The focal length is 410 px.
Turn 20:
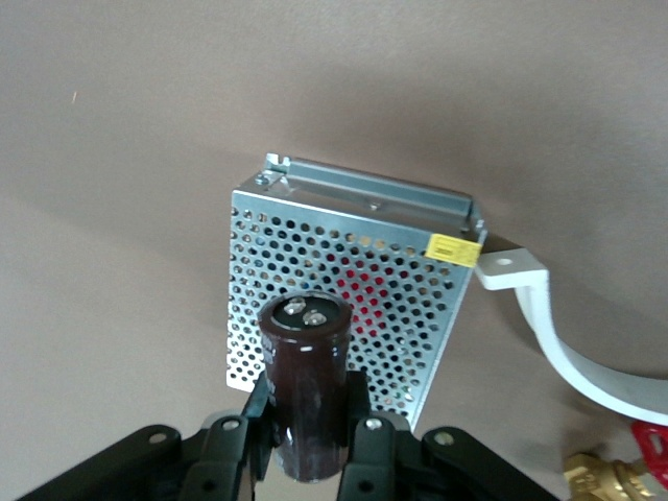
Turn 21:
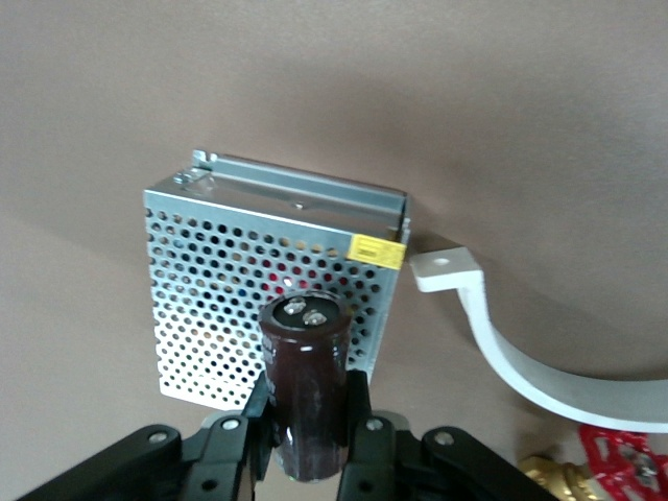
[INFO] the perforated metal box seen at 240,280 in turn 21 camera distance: 160 millimeters
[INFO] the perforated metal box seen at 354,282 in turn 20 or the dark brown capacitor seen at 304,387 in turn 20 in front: the dark brown capacitor
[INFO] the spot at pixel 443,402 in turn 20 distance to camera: 236 millimeters
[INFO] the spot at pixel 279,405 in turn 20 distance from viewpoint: 129 millimeters
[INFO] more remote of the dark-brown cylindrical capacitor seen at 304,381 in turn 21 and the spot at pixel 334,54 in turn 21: the spot at pixel 334,54 in turn 21
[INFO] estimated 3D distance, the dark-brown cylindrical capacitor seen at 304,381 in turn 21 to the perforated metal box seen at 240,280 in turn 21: 57 millimeters
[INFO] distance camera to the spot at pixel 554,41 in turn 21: 138 millimeters
